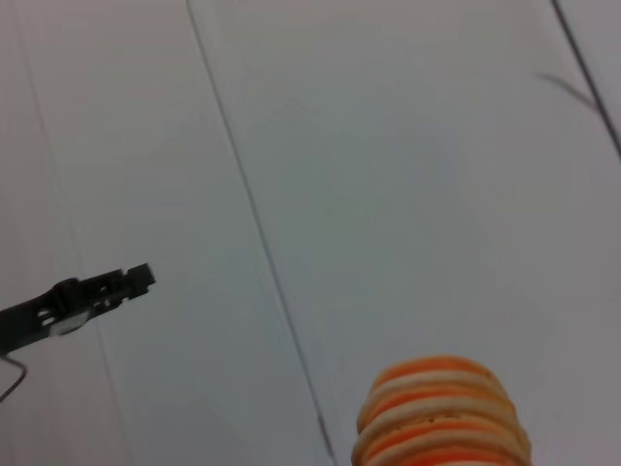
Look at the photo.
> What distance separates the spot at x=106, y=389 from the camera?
49.3cm
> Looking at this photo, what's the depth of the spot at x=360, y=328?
47.2cm
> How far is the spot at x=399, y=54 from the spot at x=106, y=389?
37.0cm
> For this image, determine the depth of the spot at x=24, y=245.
52.6cm
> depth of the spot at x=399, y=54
49.0cm
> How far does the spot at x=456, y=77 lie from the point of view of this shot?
48.0cm
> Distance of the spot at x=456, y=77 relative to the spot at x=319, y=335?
23.7cm
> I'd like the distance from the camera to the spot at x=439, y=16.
48.6cm
